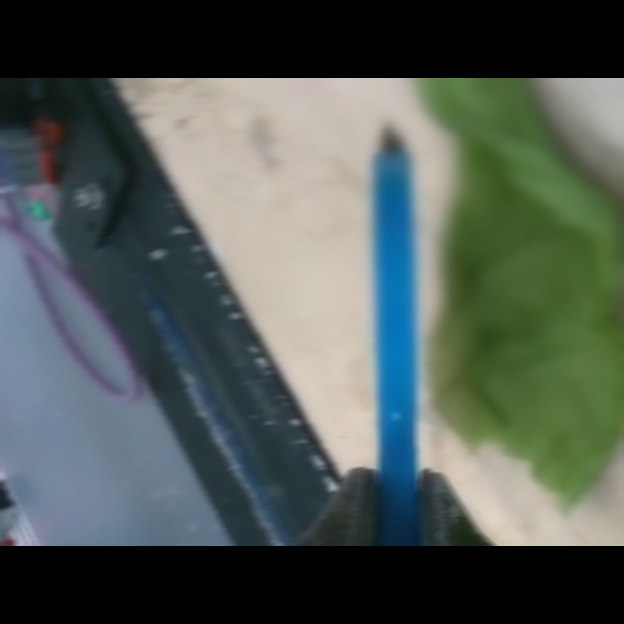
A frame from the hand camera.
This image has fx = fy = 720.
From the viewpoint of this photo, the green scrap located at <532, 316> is 8.4 in away.
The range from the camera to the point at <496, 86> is 7.9 in.
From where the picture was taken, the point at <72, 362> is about 20.4 in away.
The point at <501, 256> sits 8.4 in from the camera.
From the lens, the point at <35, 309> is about 21.4 in away.
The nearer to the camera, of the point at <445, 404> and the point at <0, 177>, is the point at <445, 404>.
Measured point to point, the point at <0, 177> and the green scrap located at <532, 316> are 16.3 in apart.
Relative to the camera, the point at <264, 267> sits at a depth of 12.8 in.
